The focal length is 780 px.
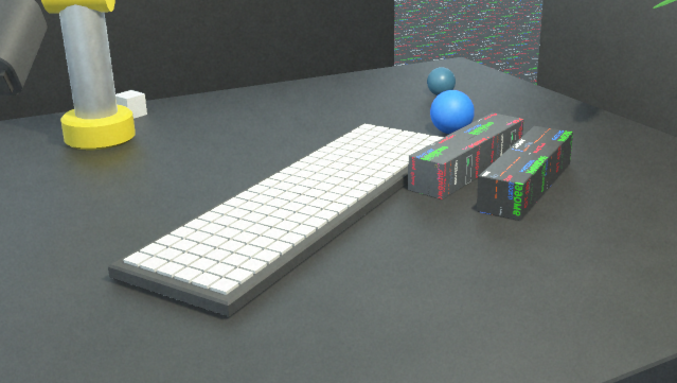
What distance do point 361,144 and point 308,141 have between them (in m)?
0.091

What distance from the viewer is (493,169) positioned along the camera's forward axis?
2.589ft

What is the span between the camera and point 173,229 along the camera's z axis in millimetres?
739

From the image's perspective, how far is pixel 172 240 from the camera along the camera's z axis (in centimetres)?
71.2

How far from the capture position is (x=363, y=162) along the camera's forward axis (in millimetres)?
877

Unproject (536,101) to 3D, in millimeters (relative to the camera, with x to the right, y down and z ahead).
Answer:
(292, -133, 1137)

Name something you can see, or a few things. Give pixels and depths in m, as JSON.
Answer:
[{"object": "keyboard", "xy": [273, 222], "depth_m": 0.741}, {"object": "ball", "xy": [451, 111], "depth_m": 0.976}, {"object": "box", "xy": [523, 173], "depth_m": 0.777}]

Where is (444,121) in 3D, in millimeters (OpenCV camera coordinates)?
(134, -88, 982)

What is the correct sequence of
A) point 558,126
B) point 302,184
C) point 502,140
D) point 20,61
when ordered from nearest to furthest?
point 20,61
point 302,184
point 502,140
point 558,126

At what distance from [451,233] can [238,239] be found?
202 millimetres

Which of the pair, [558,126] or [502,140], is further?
[558,126]

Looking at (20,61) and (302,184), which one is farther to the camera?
(302,184)

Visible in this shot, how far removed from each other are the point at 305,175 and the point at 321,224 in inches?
4.81

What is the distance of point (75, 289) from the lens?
67.1cm

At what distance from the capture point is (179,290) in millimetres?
641

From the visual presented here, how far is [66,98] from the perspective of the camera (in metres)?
1.387

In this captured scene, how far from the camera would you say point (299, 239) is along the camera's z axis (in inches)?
27.85

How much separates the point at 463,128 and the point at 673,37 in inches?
19.52
